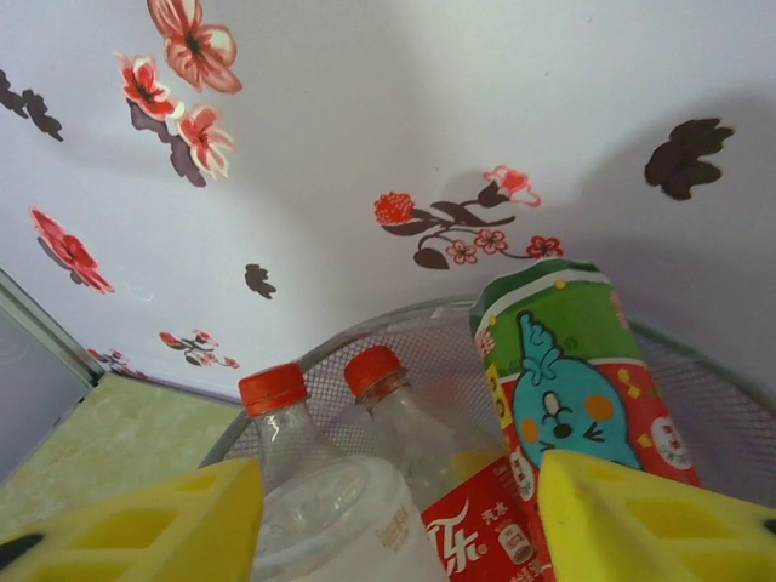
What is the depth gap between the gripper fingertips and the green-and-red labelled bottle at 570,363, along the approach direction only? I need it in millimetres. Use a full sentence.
For the fingertips to be even with the green-and-red labelled bottle at 570,363, the arm must advance 75mm.

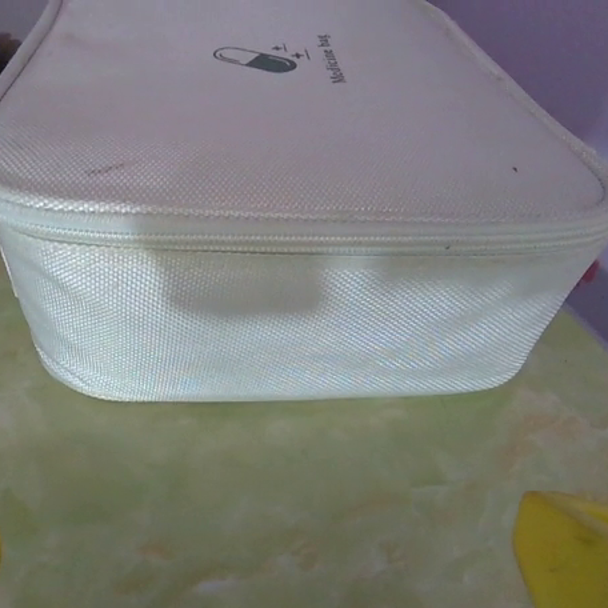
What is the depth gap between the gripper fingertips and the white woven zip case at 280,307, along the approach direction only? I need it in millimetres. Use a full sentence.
For the fingertips to be even with the white woven zip case at 280,307, the arm must advance 86mm.

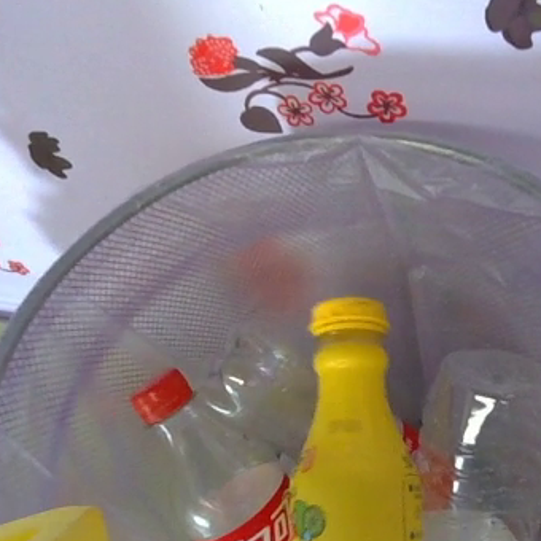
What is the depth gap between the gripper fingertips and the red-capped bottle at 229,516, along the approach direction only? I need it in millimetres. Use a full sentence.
For the fingertips to be even with the red-capped bottle at 229,516, the arm must advance 174mm.

